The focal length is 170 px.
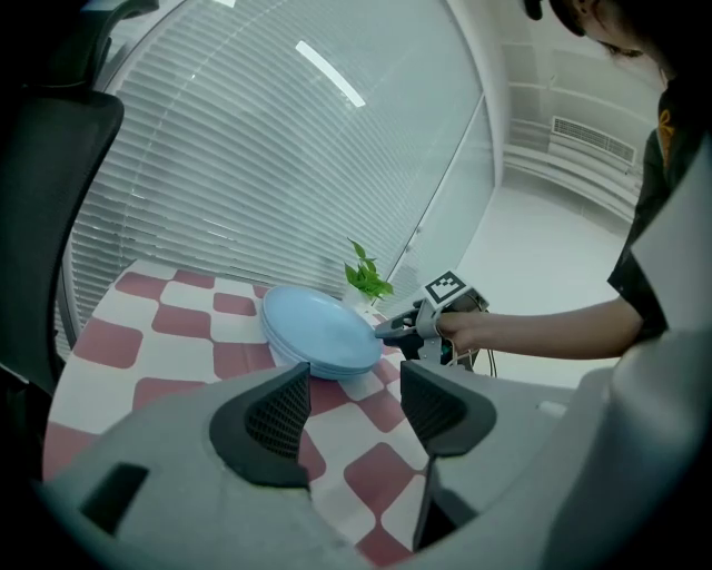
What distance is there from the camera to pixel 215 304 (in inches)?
10.09

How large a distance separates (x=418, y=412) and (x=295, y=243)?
482 mm

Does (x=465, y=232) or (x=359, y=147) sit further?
(x=465, y=232)

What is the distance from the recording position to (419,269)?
1.039m

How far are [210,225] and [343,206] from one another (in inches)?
14.66

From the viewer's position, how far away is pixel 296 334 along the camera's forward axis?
0.301 meters

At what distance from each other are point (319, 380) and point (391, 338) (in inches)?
5.60

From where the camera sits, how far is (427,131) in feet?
1.778

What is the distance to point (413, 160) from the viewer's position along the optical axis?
0.581 metres

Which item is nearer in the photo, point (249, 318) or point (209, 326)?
point (209, 326)

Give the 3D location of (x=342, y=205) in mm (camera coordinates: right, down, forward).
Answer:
(-45, -243, 502)

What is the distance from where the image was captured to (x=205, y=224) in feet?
0.953

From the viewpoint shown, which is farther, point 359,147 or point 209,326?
point 359,147

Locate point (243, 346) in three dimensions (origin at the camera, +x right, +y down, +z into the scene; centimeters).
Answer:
(-17.1, 9.8, 21.6)

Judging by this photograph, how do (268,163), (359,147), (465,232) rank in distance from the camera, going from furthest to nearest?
1. (465,232)
2. (359,147)
3. (268,163)

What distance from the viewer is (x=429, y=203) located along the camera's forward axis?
0.772 m

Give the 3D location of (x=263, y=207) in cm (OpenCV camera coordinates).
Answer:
(-23.0, -18.4, 36.3)

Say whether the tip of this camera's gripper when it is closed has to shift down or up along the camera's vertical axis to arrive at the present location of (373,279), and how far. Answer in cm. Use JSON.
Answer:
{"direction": "up", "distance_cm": 6.0}

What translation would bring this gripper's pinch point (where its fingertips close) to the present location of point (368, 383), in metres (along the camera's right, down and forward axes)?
(0.015, 0.135, 0.172)

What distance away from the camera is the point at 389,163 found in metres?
0.525

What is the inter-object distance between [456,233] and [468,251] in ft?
1.886

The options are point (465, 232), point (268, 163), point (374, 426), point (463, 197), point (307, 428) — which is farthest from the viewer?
point (465, 232)

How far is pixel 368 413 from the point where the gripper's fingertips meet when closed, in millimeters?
180

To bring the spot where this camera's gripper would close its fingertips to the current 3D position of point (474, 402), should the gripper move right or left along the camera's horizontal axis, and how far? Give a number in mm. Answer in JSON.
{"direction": "right", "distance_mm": 33}

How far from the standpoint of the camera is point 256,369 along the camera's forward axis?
195 mm

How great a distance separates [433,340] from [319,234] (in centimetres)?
42.9

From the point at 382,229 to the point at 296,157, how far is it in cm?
42.0
